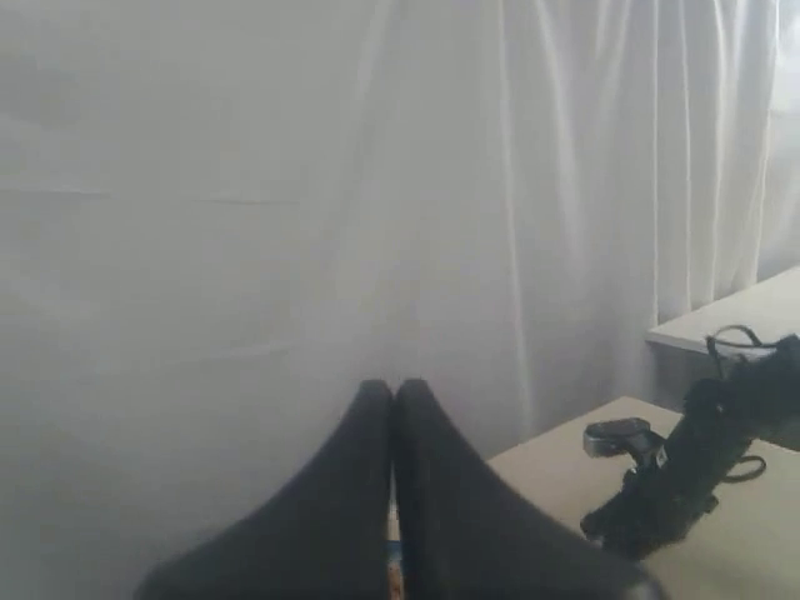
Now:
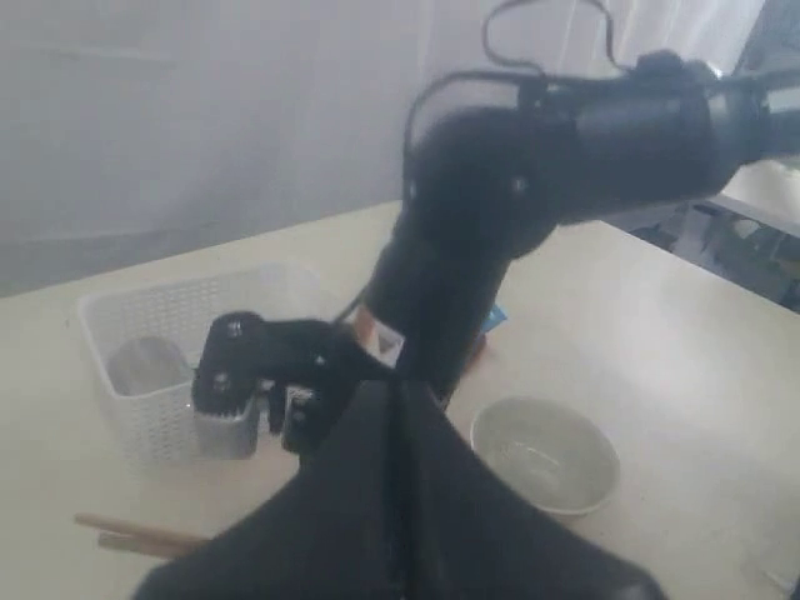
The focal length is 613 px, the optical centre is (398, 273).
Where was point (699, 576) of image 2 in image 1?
out of view
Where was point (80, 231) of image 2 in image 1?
[217, 524]
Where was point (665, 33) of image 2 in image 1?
[757, 220]
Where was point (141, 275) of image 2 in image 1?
hidden
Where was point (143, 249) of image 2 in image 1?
hidden
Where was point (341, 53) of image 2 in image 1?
[440, 308]
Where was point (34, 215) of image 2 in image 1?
[176, 516]
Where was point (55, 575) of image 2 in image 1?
out of view
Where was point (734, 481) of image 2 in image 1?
out of view
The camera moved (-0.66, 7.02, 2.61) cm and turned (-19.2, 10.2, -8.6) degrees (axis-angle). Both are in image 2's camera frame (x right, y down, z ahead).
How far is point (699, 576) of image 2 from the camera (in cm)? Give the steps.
Match in image 1: out of view, so can't triangulate
Depth ≈ 49.8 cm
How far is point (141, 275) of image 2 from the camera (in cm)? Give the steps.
Match in image 1: hidden, so can't triangulate
Depth ≈ 75.4 cm
